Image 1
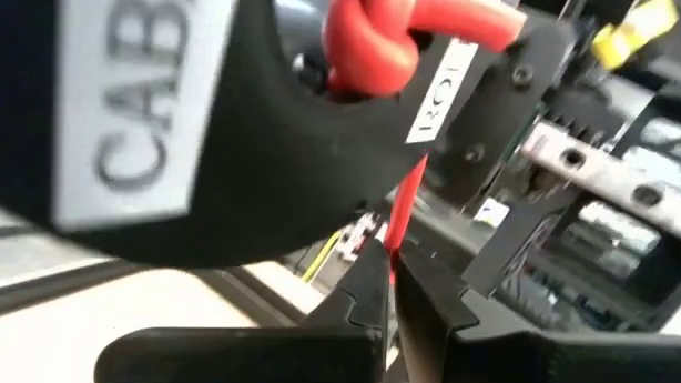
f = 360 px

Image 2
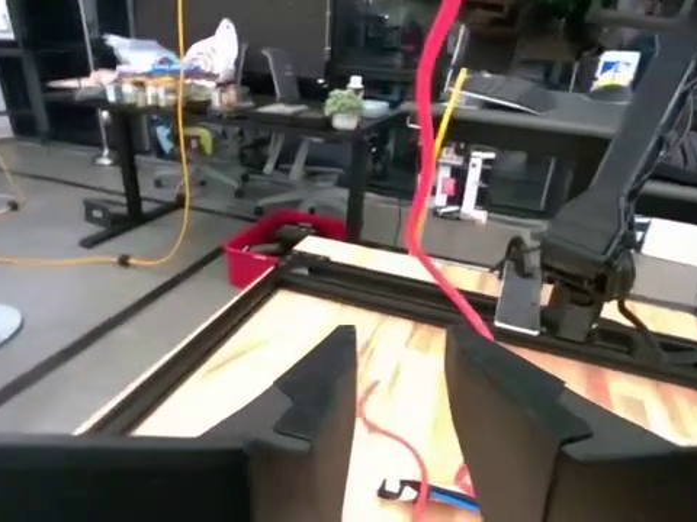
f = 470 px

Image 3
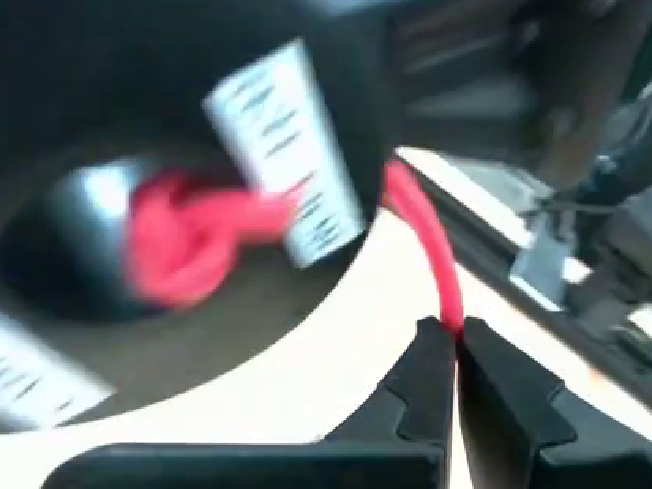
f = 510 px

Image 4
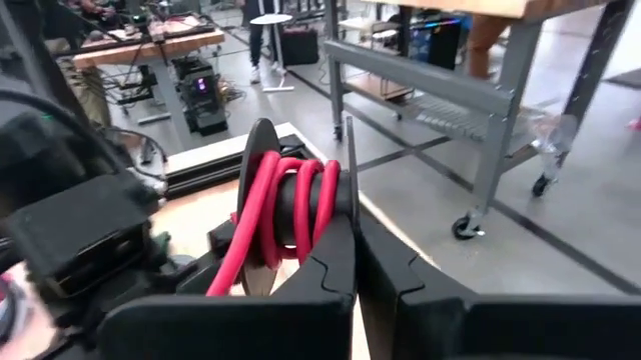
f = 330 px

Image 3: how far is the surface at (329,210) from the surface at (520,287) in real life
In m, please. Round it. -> 0.42 m
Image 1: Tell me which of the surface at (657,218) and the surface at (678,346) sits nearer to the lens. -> The surface at (678,346) is in front.
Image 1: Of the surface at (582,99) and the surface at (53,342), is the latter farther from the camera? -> Yes
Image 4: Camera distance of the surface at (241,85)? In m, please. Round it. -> Roughly 3.64 m from the viewpoint.
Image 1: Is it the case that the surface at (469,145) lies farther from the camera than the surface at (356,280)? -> Yes
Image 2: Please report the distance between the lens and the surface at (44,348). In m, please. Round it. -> 1.70 m or so.
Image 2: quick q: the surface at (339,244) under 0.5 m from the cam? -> No
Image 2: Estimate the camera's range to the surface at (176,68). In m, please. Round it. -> 2.07 m.
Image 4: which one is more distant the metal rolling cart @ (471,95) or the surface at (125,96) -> The more distant is the surface at (125,96).
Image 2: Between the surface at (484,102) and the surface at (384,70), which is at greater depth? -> The surface at (384,70) is the more distant one.
